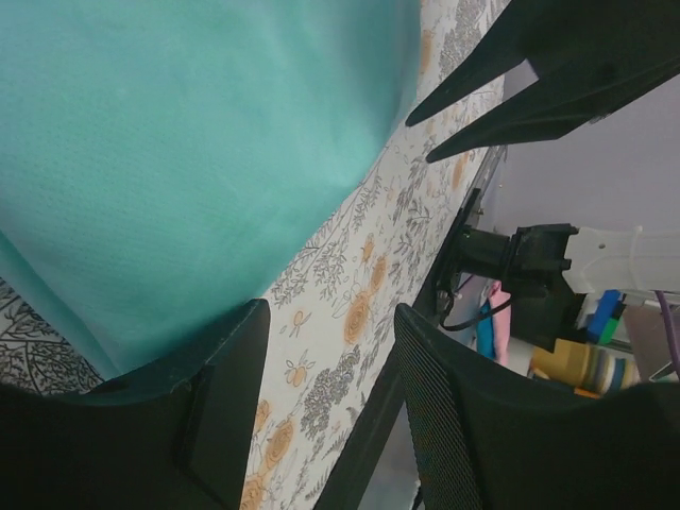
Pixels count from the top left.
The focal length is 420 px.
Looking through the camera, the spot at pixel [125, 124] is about 105 mm away.
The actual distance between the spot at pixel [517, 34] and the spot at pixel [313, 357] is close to 206 mm.
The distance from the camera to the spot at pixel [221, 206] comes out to 133 mm.
